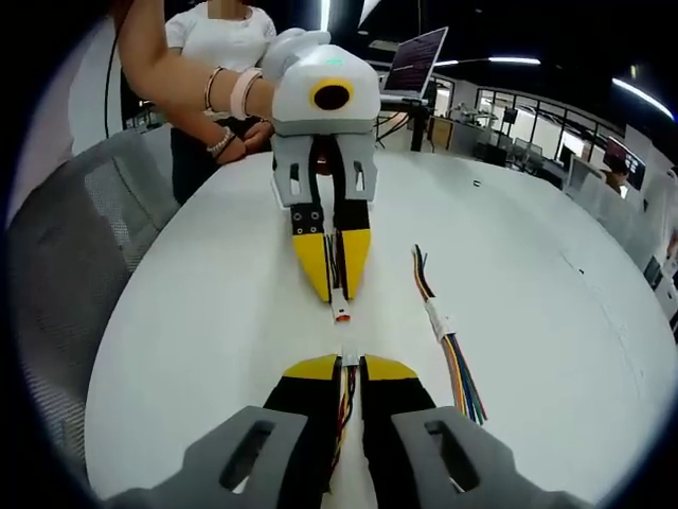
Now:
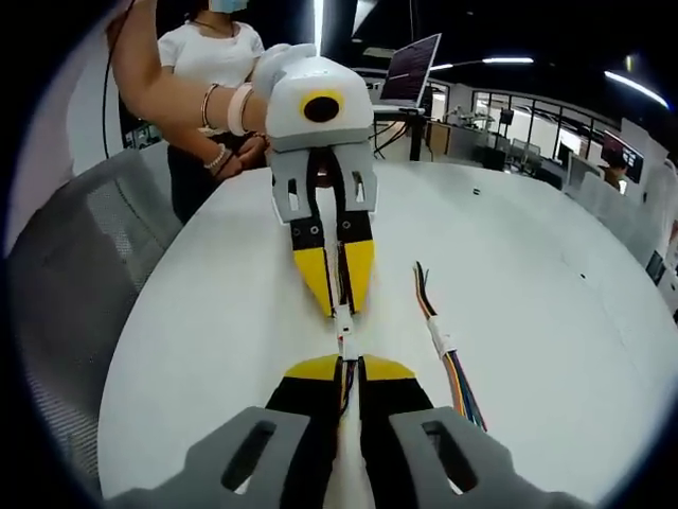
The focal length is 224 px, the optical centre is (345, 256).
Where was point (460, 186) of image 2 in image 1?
[460, 177]
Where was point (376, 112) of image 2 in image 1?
[383, 102]
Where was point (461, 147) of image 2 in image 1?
[463, 143]
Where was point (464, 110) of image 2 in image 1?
[468, 107]
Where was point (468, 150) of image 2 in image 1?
[470, 146]
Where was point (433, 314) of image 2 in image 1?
[431, 296]
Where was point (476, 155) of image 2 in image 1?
[477, 151]
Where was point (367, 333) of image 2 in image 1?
[364, 317]
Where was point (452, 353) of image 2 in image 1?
[452, 336]
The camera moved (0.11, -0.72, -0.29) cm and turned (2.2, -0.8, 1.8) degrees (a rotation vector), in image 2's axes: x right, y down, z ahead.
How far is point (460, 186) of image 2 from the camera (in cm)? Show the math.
Match in image 1: (460, 177)
Lens distortion: too large to triangulate
Depth by eye ~ 42.3 cm
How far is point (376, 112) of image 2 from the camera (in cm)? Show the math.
Match in image 1: (383, 102)
Lens distortion: too large to triangulate
Depth by eye ~ 45.9 cm
